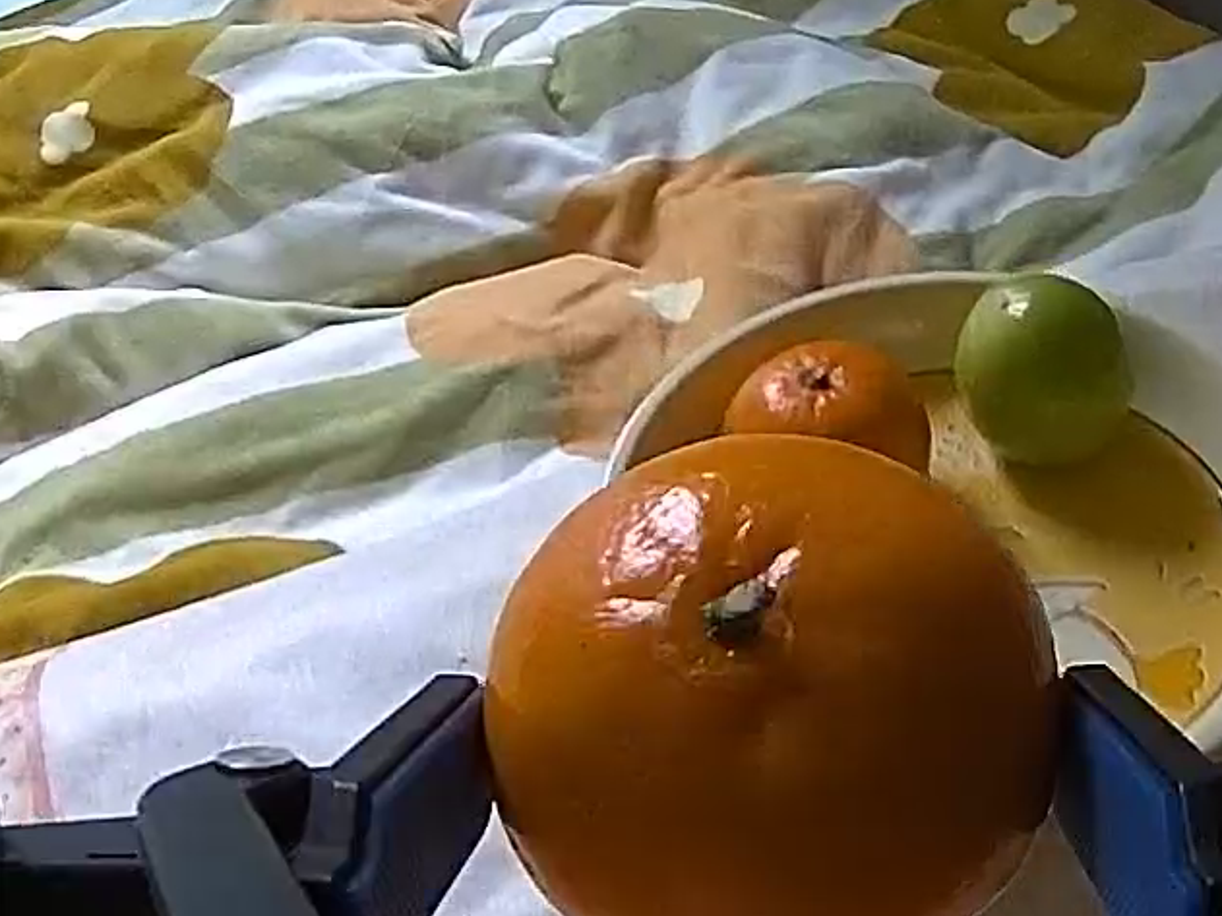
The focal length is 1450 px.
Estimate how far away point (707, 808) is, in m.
0.124
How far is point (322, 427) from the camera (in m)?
0.723
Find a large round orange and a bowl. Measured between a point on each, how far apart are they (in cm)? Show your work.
Large round orange: pixel (769, 676), depth ~ 12.6 cm
Bowl: pixel (1060, 519), depth ~ 41.5 cm
Gap in the image plane ~ 8.5 cm
Depth gap = 41.5 - 12.6 = 28.9 cm
Distance = sqrt(gap in the image plane**2 + depth gap**2) = sqrt(8.5**2 + 28.9**2) = 30.1 cm
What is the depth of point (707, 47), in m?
0.956
